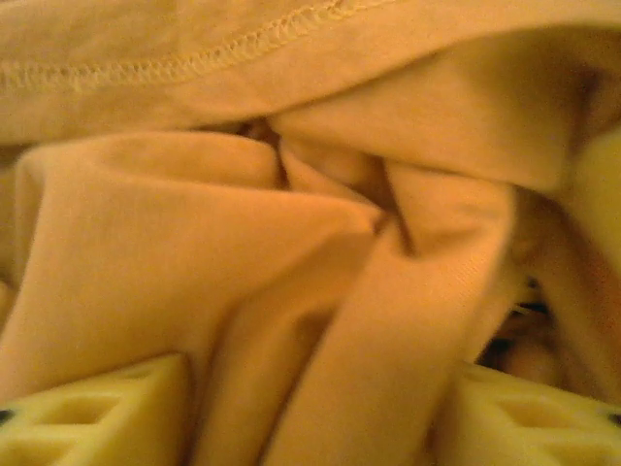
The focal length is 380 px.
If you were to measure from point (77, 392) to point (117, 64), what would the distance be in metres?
0.08

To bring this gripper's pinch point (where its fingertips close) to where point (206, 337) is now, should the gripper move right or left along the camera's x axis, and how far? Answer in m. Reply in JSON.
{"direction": "left", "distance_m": 0.022}

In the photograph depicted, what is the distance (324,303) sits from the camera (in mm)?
80

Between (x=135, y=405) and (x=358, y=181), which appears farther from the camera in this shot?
(x=358, y=181)

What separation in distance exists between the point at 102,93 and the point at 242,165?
4.6 centimetres

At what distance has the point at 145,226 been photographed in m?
0.08

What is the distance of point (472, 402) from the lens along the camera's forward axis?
0.07 metres

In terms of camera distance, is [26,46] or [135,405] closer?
[135,405]

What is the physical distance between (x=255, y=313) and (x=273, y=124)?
0.05m

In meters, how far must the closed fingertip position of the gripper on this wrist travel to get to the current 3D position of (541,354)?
0.07

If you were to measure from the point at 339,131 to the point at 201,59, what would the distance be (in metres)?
0.05

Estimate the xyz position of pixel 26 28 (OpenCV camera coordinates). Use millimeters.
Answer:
(-74, -56, 101)

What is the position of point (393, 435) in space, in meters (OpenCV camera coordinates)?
(0.019, 0.042, 0.079)

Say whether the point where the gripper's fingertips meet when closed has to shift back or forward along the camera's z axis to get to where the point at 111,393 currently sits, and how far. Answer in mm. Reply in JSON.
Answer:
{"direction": "back", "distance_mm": 22}

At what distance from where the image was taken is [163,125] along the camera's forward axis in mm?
104

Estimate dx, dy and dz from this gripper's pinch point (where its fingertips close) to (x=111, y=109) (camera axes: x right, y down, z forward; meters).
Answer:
(-0.054, -0.069, 0.010)

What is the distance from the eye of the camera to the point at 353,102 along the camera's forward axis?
86 mm

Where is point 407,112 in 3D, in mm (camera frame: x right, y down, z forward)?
(22, -27, 82)

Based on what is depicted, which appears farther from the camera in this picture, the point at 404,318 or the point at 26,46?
the point at 26,46

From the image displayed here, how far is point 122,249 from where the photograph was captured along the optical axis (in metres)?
0.08

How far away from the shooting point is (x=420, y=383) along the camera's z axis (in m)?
0.07

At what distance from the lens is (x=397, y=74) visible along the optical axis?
8.6 cm

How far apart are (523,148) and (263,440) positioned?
3.31 inches

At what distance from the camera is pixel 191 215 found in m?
0.08
